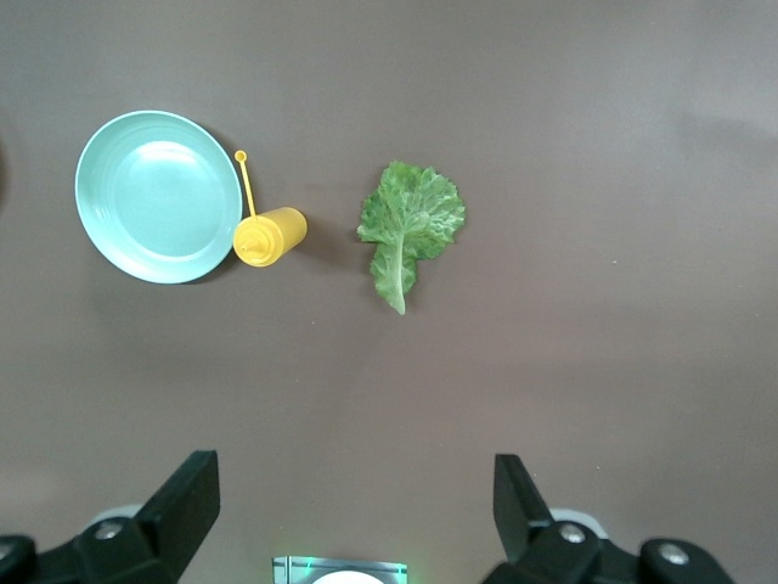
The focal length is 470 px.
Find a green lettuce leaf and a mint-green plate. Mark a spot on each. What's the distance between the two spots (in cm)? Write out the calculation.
Green lettuce leaf: at (415, 212), depth ≈ 54.9 cm
Mint-green plate: at (158, 187), depth ≈ 56.3 cm
Gap across the image ≈ 31.0 cm
Depth gap = 56.3 - 54.9 = 1.4 cm
Total distance = √(gap across the image² + depth gap²) = √(31.0² + 1.4²) = 31.0 cm
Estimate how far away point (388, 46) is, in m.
0.523
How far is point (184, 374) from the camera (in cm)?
62.4
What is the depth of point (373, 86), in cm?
53.4
